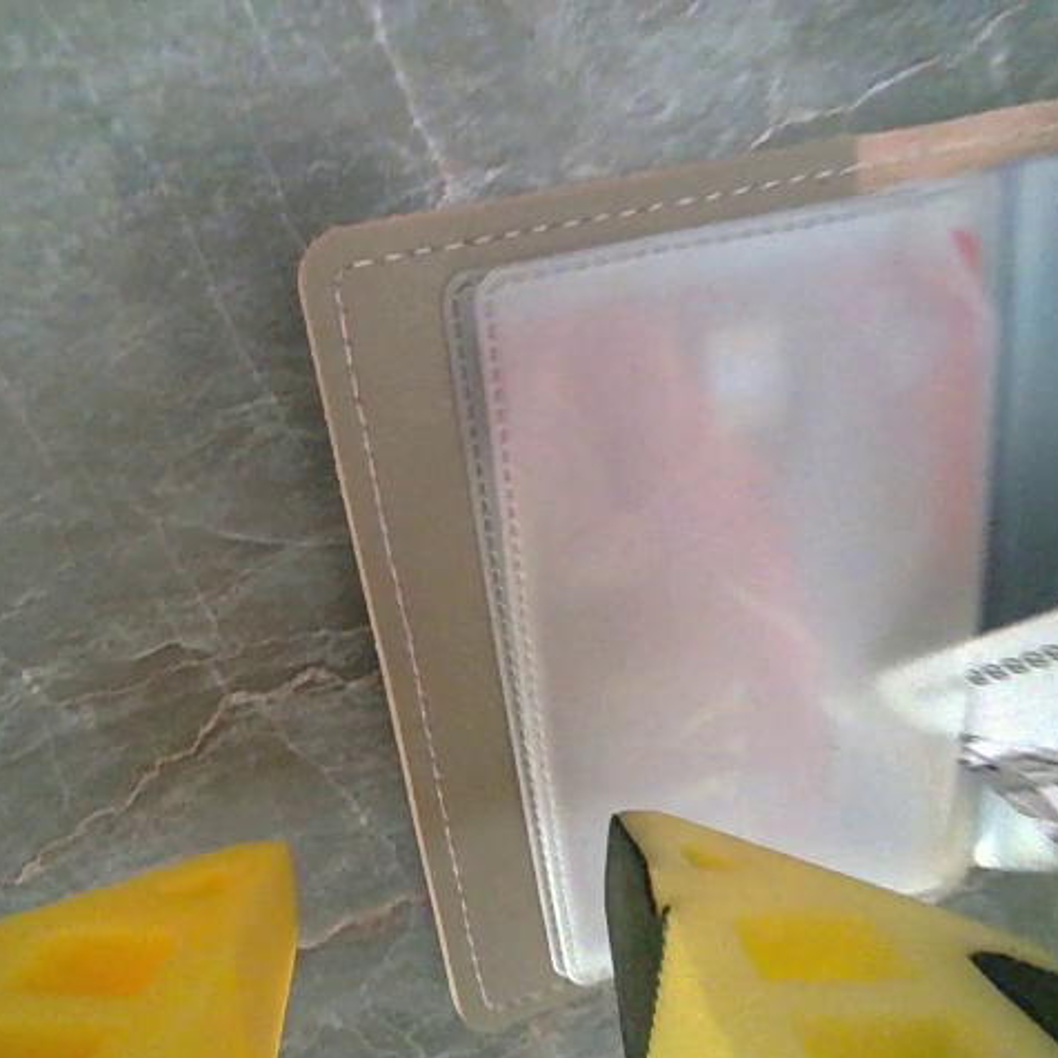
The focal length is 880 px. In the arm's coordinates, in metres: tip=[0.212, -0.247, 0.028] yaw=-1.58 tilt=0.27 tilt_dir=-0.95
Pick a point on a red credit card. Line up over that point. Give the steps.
Red credit card: pixel (692, 534)
Where the gripper would land: (418, 768)
Gap right in the picture ≈ 0.032 m
Gap up in the picture ≈ 0.031 m
Picture right, in the arm's axes = (cos(yaw), sin(yaw)) = (cos(-1.58), sin(-1.58)) = (-0.009, -1.000)
Picture up, in the arm's axes = (-sin(yaw), cos(yaw)) = (1.000, -0.009)
Move = gap right · picture right + gap up · picture up = 0.032 · (-0.009, -1.000) + 0.031 · (1.000, -0.009) = (0.031, -0.032) m
Target = tip + move = (0.212, -0.247) + (0.031, -0.032) = (0.243, -0.279) m
Distance to move = √(0.031² + (-0.032)²) = 0.045 m
Lined up before moving (within 0.02 m)? 0.045 ≥ 0.02, so no
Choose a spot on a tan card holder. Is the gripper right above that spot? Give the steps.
Tan card holder: pixel (405, 554)
Where the gripper would land: (418, 768)
Gap right in the picture ≈ -0.001 m
Gap up in the picture ≈ 0.029 m
Picture right, in the arm's axes = (cos(yaw), sin(yaw)) = (cos(-1.58), sin(-1.58)) = (-0.009, -1.000)
Picture up, in the arm's axes = (-sin(yaw), cos(yaw)) = (1.000, -0.009)
Move = gap right · picture right + gap up · picture up = -0.001 · (-0.009, -1.000) + 0.029 · (1.000, -0.009) = (0.029, 0.001) m
Target = tip + move = (0.212, -0.247) + (0.029, 0.001) = (0.241, -0.246) m
Distance to move = √(0.029² + 0.001²) = 0.029 m
Lined up (within 0.02 m)? 0.029 ≥ 0.02, so no
